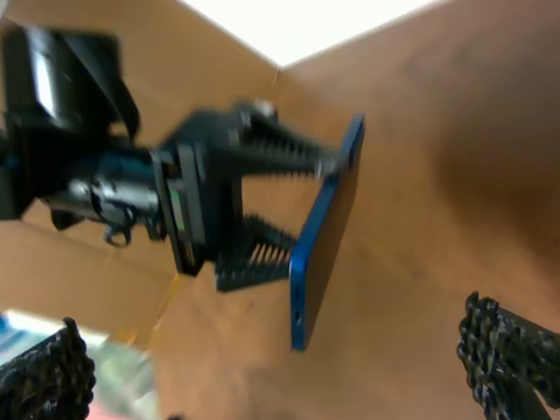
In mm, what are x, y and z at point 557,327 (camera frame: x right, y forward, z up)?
(176, 248, -75)

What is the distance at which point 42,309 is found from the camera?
0.855 metres

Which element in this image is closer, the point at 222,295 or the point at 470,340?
the point at 470,340

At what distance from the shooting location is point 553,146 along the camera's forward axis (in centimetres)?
29.9

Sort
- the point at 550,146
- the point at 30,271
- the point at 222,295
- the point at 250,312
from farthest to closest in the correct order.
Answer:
the point at 30,271 → the point at 222,295 → the point at 250,312 → the point at 550,146

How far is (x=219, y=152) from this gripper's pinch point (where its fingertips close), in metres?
0.117

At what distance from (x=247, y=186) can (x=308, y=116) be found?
20.5 cm

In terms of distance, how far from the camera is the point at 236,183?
26.2 centimetres

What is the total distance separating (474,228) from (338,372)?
7.48 inches

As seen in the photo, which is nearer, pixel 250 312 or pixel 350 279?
pixel 350 279

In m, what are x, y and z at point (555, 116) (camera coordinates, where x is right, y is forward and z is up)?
(0.218, 0.308, 0.075)

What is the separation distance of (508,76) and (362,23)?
33.9 centimetres

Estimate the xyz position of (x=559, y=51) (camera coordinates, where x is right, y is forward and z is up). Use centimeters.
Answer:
(23.7, 33.0, 13.4)

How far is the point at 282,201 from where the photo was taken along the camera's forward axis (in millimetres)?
654

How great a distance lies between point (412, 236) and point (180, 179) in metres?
0.259

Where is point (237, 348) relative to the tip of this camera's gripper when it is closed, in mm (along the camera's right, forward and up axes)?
(-60, 473, -174)

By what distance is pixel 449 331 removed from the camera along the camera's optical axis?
0.305 metres

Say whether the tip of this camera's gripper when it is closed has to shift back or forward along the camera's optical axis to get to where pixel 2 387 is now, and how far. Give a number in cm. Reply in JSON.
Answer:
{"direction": "back", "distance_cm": 2.8}

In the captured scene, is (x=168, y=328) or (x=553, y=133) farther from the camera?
(x=168, y=328)

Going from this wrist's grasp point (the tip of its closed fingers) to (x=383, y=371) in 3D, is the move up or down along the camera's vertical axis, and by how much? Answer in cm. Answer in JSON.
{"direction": "down", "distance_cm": 10.9}

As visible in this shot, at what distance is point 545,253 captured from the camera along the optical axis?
0.892 feet

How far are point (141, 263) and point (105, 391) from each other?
1.172 feet

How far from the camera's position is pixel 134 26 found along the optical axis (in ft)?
2.720

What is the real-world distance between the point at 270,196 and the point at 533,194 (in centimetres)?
46.0

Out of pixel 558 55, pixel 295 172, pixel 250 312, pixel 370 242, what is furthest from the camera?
pixel 250 312

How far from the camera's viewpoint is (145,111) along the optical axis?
34.26 inches

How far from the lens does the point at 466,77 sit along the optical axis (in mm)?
409
